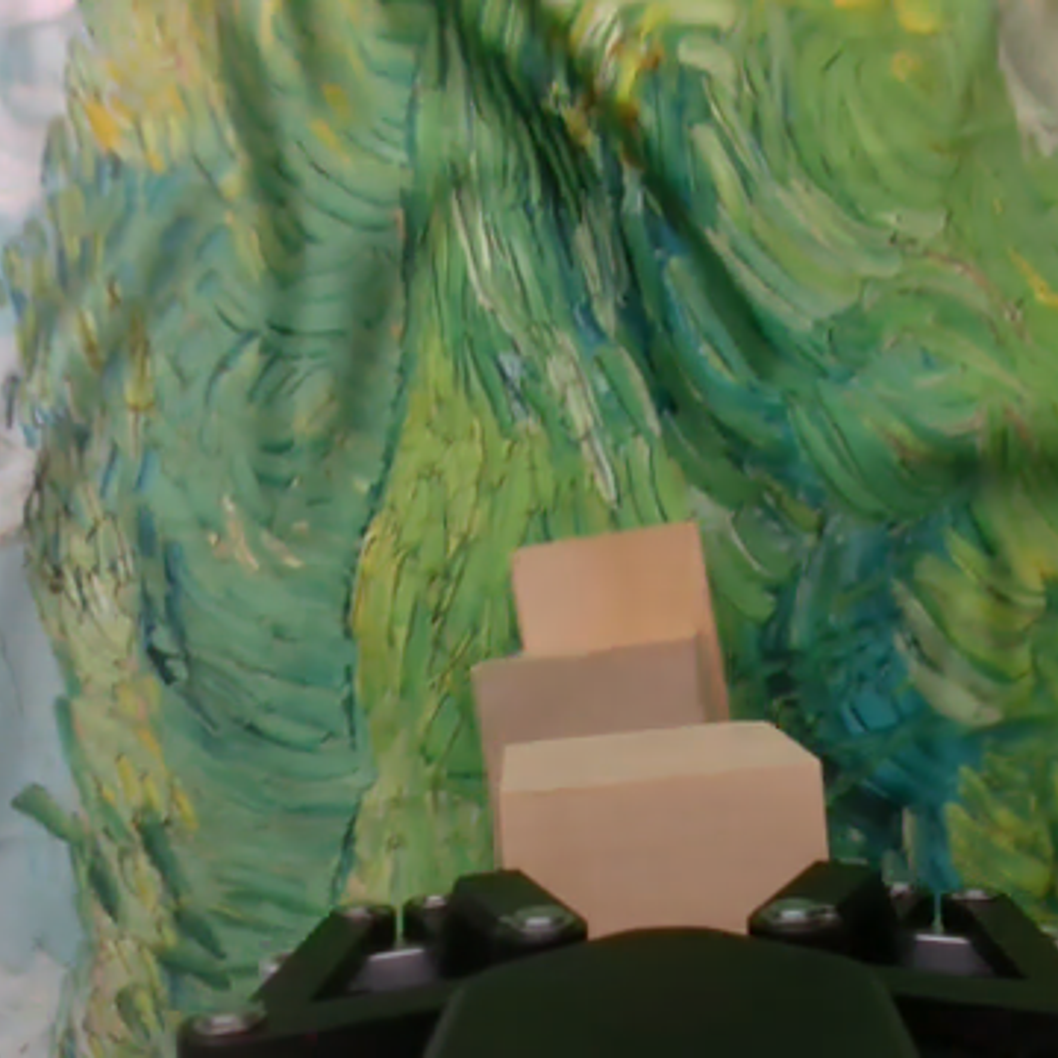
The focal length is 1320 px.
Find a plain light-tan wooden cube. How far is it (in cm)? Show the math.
Pixel: (606, 589)
Opposite edges: (523, 646), (713, 619)
Size in the image = √((713 − 523)² + (646 − 619)²) = 192 px
Physical size ≈ 5.6 cm
Depth = focal length × physical size / size in the image = 1320 × 5.6 / 192 = 38.5 cm
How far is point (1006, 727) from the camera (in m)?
0.437
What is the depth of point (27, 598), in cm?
45.2
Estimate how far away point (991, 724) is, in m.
0.436
